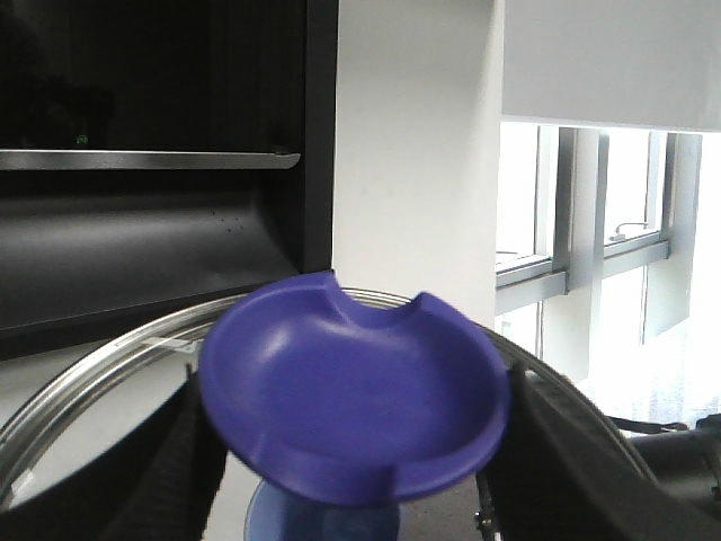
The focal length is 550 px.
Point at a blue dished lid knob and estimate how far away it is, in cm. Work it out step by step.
Pixel: (352, 402)
Edge pixels: (201, 359), (503, 426)
Apparent size = sqrt((503 - 201)**2 + (426 - 359)**2) = 309 px
Real size ~ 5.8 cm
Distance from the camera = focal length * real size / apparent size = 550 * 5.8 / 309 = 10.3 cm
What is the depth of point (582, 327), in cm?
170.1
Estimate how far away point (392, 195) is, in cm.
65.4
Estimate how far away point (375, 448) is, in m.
0.103
